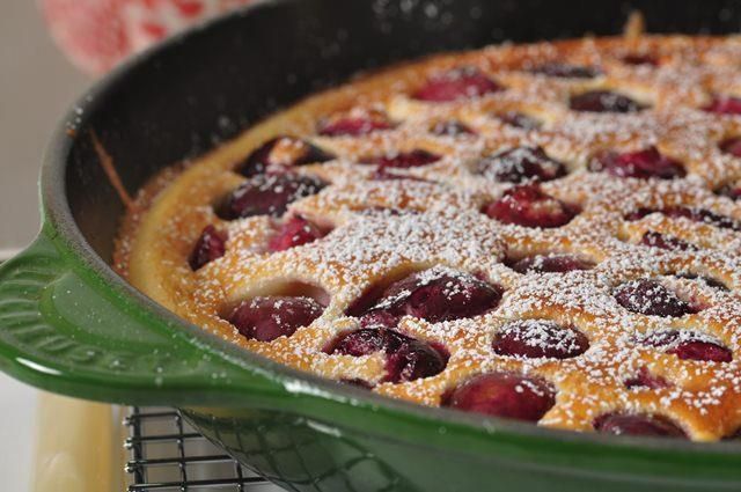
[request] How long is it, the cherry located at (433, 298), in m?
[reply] The object referred to as the cherry located at (433, 298) is roughly 0.027 metres long.
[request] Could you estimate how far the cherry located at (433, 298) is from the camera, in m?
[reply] Relative to the camera, the cherry located at (433, 298) sits at a depth of 0.330 metres.
